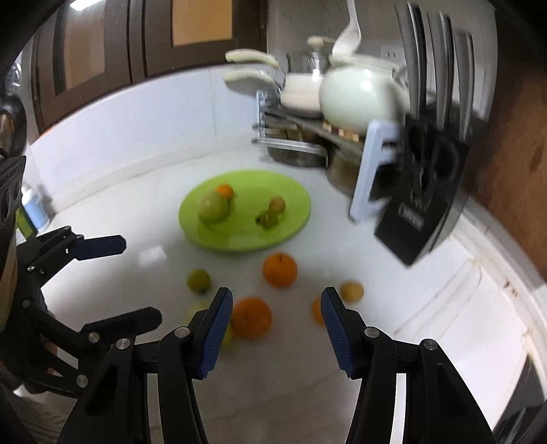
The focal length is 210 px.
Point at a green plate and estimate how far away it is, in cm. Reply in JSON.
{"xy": [238, 232], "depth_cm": 31.5}
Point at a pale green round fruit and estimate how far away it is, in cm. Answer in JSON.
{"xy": [213, 204], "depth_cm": 31.1}
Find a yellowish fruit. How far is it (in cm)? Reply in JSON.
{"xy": [198, 281], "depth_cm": 23.2}
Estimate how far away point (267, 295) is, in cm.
24.4
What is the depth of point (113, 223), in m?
0.340
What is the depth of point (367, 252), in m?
0.292
